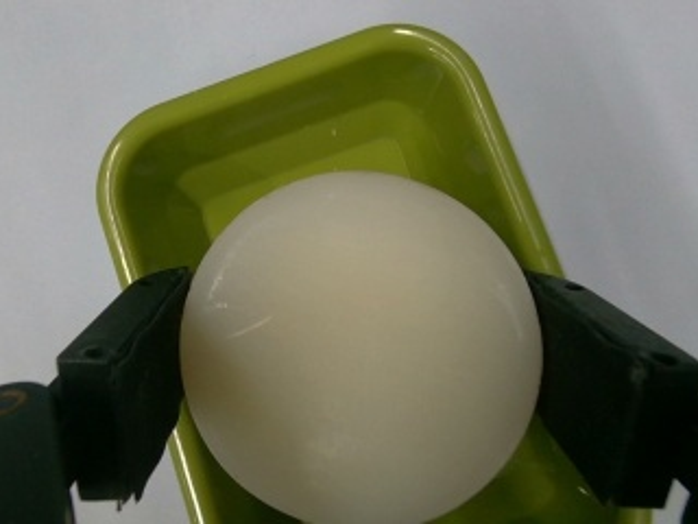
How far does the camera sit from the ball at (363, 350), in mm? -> 76
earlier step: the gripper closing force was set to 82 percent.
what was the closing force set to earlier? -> the closing force was set to 82 percent.
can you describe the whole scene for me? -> a smooth, round, off-white object sits between two black gripper fingers, one on each side. below it is a shiny green tray with rounded corners, resting on a plain pale surface.
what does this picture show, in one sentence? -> it shows a black gripper with its fingers on either side of a round whitish object over a green tray.
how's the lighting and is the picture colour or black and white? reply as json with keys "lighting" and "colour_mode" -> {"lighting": "dim", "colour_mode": "colour"}
